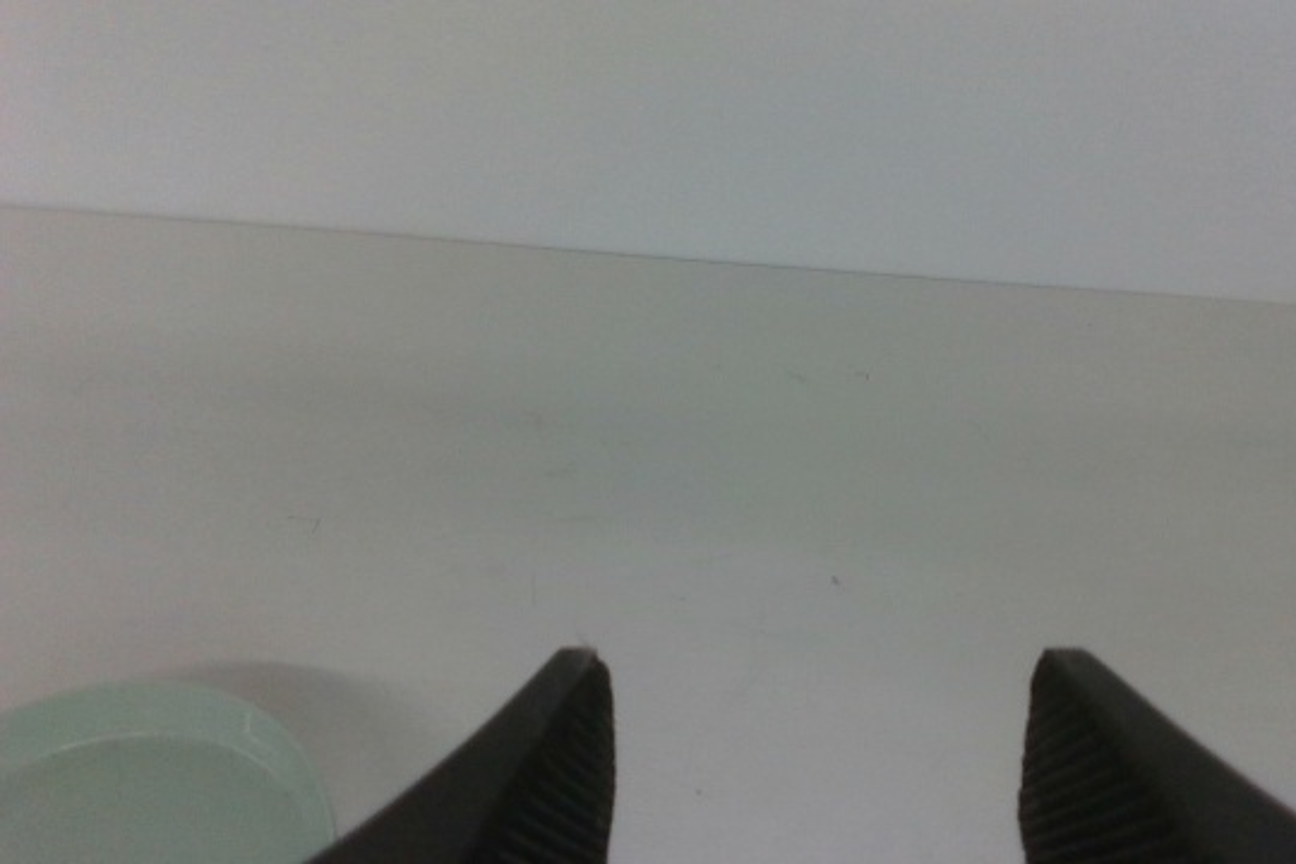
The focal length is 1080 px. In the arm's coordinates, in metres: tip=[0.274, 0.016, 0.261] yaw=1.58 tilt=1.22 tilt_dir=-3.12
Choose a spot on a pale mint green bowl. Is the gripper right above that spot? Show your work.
Pale mint green bowl: at (157, 776)
Going straight down, the gripper lands: below the picture
Error right in the picture ≈ -0.227 m
Error up in the picture ≈ 0.141 m
Picture right, in the arm's axes = (cos(yaw), sin(yaw)) = (cos(1.58), sin(1.58)) = (-0.009, 1.000)
Picture up, in the arm's axes = (-sin(yaw), cos(yaw)) = (-1.000, -0.009)
Move = error right × picture right + error up × picture up = -0.227 × (-0.009, 1.000) + 0.141 × (-1.000, -0.009) = (-0.139, -0.228) m
New position = tip + move = (0.274, 0.016) + (-0.139, -0.228) = (0.135, -0.212) m
Distance to move = √((-0.139)² + (-0.228)²) = 0.267 m
Lined up (within 0.02 m)? 0.267 ≥ 0.02, so no
